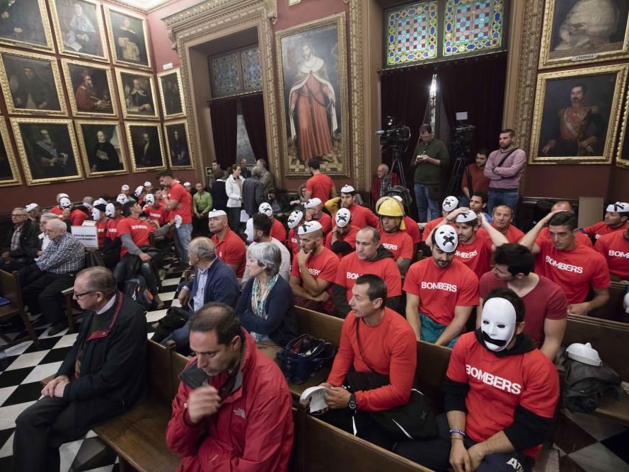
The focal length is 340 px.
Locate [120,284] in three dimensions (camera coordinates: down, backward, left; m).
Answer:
(0.78, -5.56, 3.10)

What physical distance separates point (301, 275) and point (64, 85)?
32.6 ft

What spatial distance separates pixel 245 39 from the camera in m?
9.86

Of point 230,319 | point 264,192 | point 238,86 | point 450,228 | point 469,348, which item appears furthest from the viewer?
point 238,86

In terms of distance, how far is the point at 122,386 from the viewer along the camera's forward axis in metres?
2.57

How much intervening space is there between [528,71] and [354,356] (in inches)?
259

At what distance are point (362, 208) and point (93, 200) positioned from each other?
802 centimetres

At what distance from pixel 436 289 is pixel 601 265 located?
149 cm

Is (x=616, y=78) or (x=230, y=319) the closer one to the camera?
(x=230, y=319)

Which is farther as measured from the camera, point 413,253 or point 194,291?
point 413,253

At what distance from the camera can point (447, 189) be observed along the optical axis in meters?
7.48

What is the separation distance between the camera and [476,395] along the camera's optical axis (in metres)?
2.08

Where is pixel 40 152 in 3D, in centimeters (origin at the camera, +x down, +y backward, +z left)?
(-220, -920, 721)

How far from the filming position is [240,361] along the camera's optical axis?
1.78m

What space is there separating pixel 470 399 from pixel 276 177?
8297mm

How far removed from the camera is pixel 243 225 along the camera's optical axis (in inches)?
347

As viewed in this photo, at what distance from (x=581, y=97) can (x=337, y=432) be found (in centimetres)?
718

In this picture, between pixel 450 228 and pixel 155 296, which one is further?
pixel 155 296

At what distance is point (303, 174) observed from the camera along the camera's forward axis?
928 cm

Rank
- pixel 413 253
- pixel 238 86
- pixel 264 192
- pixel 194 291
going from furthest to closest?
pixel 238 86 → pixel 264 192 → pixel 413 253 → pixel 194 291

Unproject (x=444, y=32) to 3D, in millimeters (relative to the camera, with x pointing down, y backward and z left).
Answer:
(-4348, -7296, -2794)

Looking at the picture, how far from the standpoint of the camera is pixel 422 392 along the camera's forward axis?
8.33 ft

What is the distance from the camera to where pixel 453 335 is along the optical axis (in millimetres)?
2885
